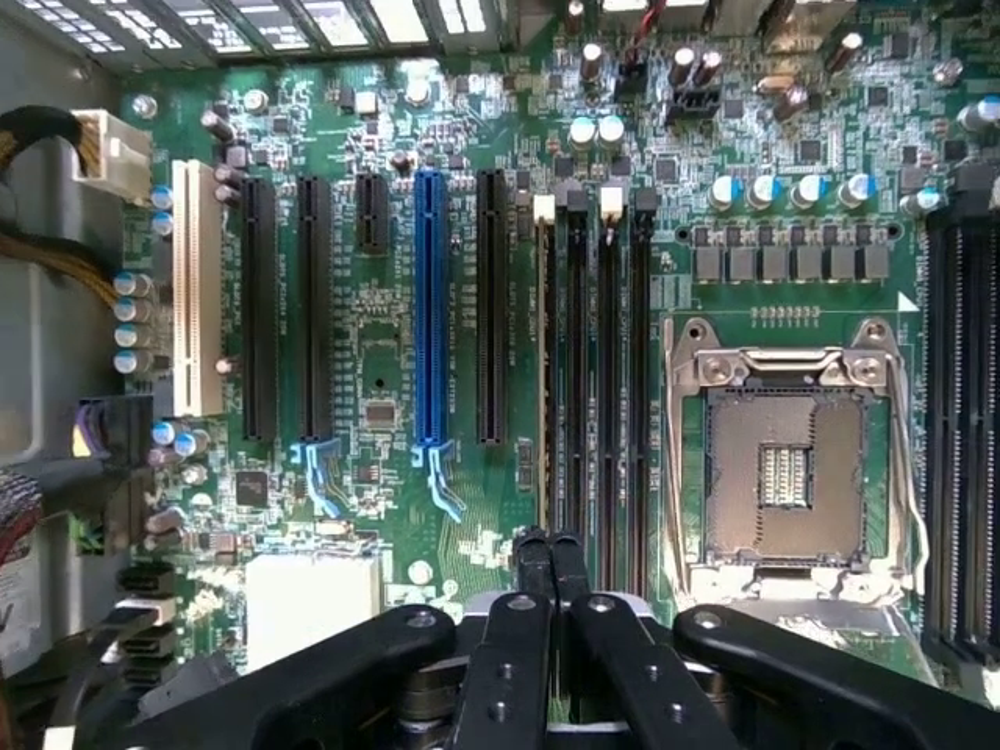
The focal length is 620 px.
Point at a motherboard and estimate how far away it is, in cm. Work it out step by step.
Position in the image: (588, 282)
Opposite edges: (129, 329), (926, 342)
Size in the image = √((926 − 129)² + (342 − 329)²) = 797 px
Physical size ≈ 26.8 cm
Distance = focal length × physical size ÷ size in the image = 620 × 26.8 ÷ 797 = 20.8 cm
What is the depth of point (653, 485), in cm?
20.3
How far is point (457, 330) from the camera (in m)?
0.211
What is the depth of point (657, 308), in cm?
20.4
